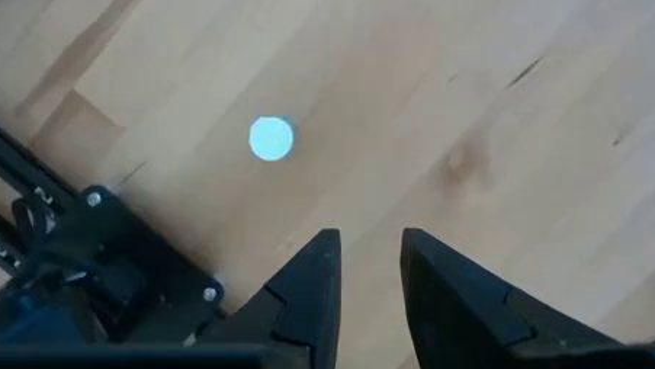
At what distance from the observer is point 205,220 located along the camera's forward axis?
35.6cm

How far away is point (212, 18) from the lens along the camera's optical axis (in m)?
0.328

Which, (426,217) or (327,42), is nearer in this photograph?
(327,42)

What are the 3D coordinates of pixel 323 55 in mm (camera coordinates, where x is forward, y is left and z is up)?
(335, 3, 92)

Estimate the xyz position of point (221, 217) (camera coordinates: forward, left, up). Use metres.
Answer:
(0.355, 0.080, -0.025)

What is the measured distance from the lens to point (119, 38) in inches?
12.93

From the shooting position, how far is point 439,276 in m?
0.080

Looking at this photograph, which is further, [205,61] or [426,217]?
[426,217]

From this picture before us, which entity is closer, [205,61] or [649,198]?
[205,61]

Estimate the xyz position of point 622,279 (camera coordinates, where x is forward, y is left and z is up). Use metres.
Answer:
(0.374, -0.233, -0.075)

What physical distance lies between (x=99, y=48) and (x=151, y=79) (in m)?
0.042

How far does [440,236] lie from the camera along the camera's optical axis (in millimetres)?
363

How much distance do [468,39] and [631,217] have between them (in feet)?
0.615

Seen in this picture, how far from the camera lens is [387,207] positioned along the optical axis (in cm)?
35.7

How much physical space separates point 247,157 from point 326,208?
7.0cm

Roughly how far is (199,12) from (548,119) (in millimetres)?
264

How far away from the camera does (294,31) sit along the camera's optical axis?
0.331 m

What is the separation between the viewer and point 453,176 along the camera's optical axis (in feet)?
1.161

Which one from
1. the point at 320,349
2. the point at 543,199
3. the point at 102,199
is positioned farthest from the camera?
the point at 543,199

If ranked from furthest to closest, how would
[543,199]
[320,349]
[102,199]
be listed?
[543,199]
[102,199]
[320,349]

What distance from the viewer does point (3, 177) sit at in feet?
1.070

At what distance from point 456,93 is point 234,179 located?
17.5 cm

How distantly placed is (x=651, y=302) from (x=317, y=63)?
1.068ft
